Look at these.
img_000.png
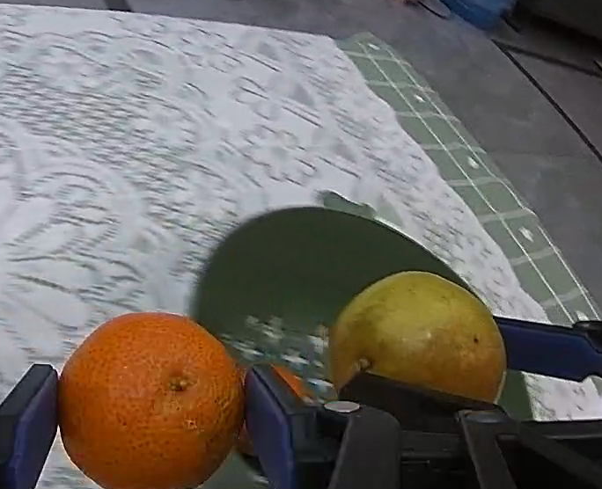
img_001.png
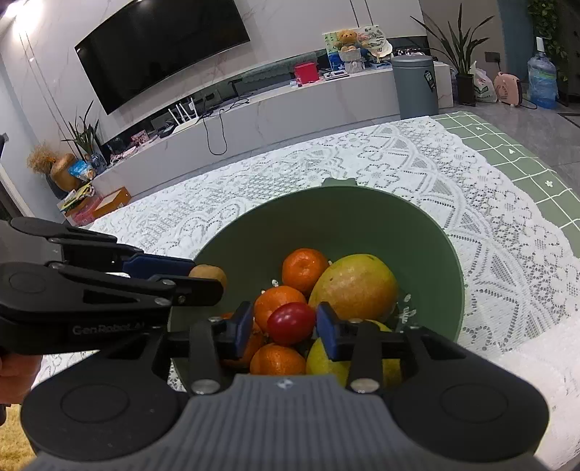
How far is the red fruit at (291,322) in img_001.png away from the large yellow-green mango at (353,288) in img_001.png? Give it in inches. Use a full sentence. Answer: From the red fruit at (291,322) in img_001.png to the large yellow-green mango at (353,288) in img_001.png it is 1.9 inches.
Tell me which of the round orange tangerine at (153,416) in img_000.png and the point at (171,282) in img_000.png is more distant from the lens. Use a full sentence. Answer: Between the round orange tangerine at (153,416) in img_000.png and the point at (171,282) in img_000.png, the more distant from the lens is the point at (171,282) in img_000.png.
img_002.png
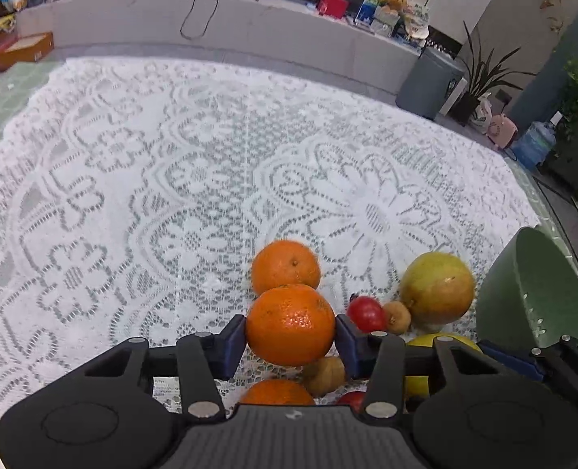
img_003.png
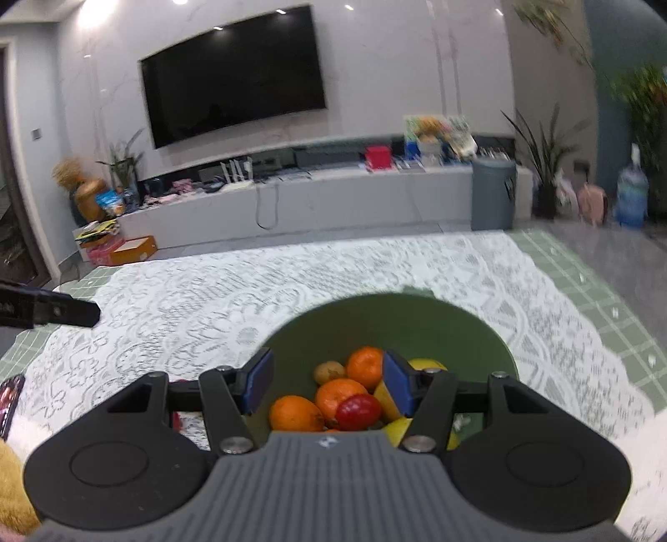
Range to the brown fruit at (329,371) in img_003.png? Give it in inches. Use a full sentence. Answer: Relative to the camera, the brown fruit at (329,371) in img_003.png sits at a depth of 10.7 inches.
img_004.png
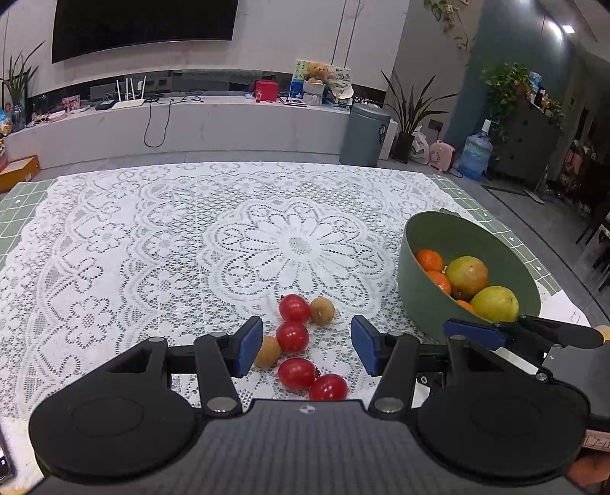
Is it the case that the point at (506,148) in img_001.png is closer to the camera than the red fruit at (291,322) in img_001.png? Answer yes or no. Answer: no
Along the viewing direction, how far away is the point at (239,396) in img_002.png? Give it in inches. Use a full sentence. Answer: The camera sees the point at (239,396) in img_002.png at a depth of 6.7 inches.
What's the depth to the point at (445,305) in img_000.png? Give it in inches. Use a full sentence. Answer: Relative to the camera, the point at (445,305) in img_000.png sits at a depth of 7.9 inches.
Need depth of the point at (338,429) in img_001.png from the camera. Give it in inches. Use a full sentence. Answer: The z-distance from the camera to the point at (338,429) in img_001.png is 1.6 inches.
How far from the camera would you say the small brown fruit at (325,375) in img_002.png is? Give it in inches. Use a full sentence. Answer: The depth of the small brown fruit at (325,375) in img_002.png is 6.8 inches.
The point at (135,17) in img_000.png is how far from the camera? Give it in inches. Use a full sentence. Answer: The range from the camera to the point at (135,17) in img_000.png is 22.4 inches.
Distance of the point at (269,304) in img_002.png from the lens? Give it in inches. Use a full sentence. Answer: From where the picture was taken, the point at (269,304) in img_002.png is about 5.3 inches away.
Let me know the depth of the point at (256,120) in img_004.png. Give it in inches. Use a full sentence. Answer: The point at (256,120) in img_004.png lies at roughly 61.0 inches from the camera.
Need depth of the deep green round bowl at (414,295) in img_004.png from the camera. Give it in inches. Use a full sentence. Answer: The camera sees the deep green round bowl at (414,295) in img_004.png at a depth of 10.6 inches.
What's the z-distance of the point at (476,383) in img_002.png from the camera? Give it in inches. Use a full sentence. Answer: The camera depth at the point at (476,383) in img_002.png is 2.3 inches.
